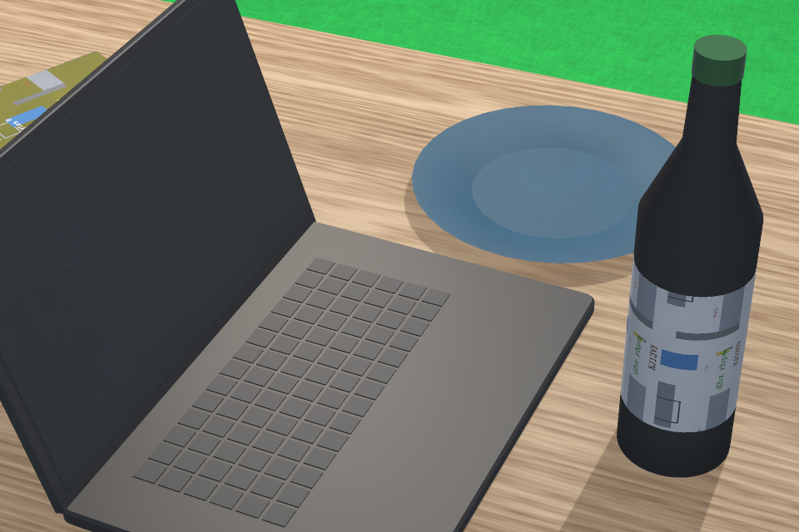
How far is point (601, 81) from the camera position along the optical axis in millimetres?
3087

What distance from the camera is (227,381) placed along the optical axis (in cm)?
119.7

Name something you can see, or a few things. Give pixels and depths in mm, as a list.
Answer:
- bottle (692, 282): 1042 mm
- laptop (242, 317): 1256 mm

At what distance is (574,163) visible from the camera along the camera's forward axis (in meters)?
1.433

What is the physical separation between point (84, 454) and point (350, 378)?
0.194 m

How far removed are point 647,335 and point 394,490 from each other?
0.622ft

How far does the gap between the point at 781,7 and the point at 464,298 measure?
2210mm

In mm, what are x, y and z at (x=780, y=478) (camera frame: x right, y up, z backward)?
(250, -140, -1136)

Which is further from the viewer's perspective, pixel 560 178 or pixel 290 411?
pixel 560 178

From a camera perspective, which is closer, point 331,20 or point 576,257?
point 576,257

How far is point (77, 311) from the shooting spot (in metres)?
1.111

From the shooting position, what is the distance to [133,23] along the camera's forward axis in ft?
5.370

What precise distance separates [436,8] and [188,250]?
2.163 metres

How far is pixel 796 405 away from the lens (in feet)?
3.918

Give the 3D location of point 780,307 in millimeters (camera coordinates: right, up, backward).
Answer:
(282, -31, -1283)

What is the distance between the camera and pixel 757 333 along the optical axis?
4.126ft

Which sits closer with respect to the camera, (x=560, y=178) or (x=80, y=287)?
(x=80, y=287)

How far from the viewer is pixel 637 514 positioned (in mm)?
1109
